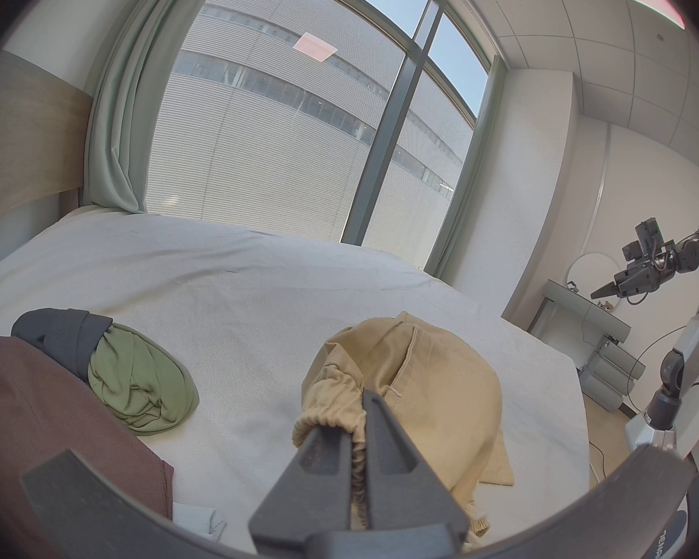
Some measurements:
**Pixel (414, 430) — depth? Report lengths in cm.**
approximately 8.3 centimeters

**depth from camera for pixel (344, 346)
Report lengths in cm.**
approximately 10.1 centimeters

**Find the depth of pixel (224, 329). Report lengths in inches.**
approximately 11.8 inches

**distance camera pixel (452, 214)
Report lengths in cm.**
approximately 182.4 centimeters

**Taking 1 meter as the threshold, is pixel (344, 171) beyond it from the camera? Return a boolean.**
true

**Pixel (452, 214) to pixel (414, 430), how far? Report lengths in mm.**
approximately 2098 millimeters

